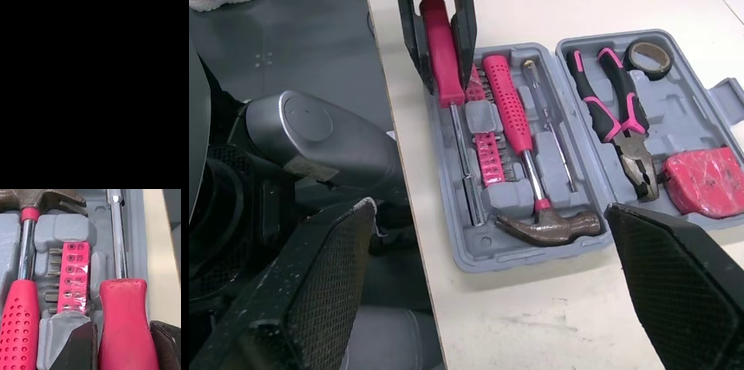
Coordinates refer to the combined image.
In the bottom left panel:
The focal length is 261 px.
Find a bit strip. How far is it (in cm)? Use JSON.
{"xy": [75, 275], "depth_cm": 14.7}
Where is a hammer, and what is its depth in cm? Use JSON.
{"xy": [22, 196], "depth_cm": 16.7}
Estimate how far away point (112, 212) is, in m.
0.14
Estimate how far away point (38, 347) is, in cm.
13.5
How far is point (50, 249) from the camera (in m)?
0.16
